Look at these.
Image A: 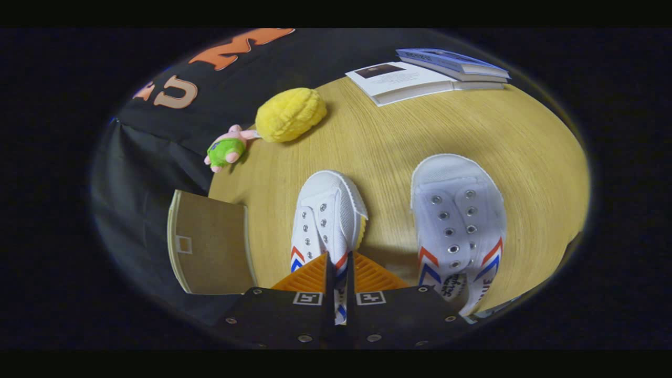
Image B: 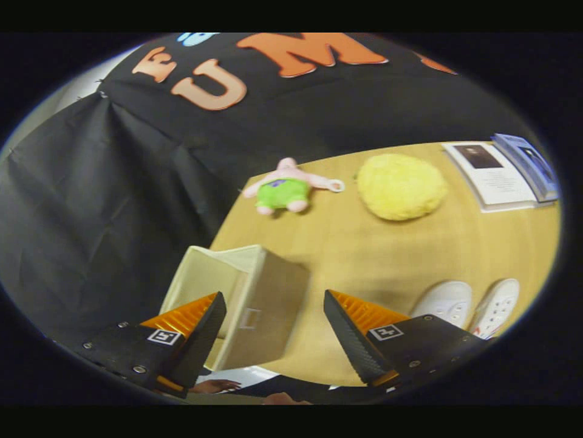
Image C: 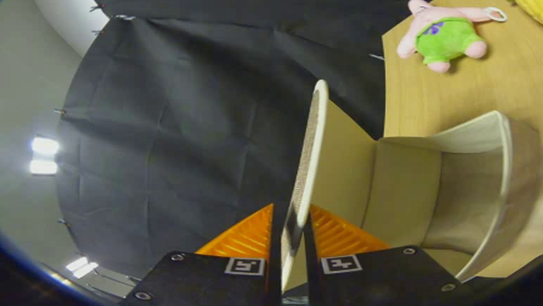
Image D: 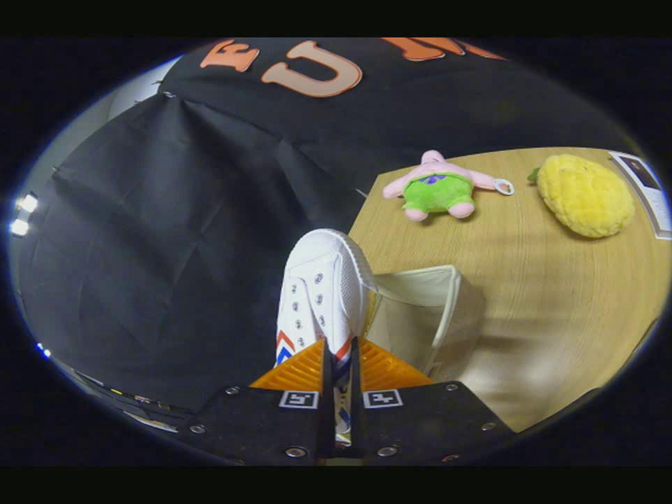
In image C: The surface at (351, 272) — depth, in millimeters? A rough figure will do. It's roughly 71mm from the lens.
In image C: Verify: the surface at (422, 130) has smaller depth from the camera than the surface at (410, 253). no
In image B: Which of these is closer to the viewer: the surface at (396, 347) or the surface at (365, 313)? The surface at (396, 347) is the nearer one.
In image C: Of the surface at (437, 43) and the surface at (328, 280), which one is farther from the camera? That's the surface at (437, 43).
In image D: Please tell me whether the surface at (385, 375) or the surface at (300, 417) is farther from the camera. Probably the surface at (385, 375).
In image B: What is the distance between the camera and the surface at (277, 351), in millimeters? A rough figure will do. It's roughly 263mm from the lens.
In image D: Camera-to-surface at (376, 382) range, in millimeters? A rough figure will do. Depth: 84mm.
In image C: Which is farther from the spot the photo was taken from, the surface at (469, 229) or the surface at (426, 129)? My answer is the surface at (426, 129).
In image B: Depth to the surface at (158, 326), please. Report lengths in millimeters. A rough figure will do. Close to 74mm.
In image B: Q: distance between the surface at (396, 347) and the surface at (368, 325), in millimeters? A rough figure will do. Straight line: 29mm.
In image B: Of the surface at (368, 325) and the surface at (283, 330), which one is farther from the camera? The surface at (283, 330), I'd say.
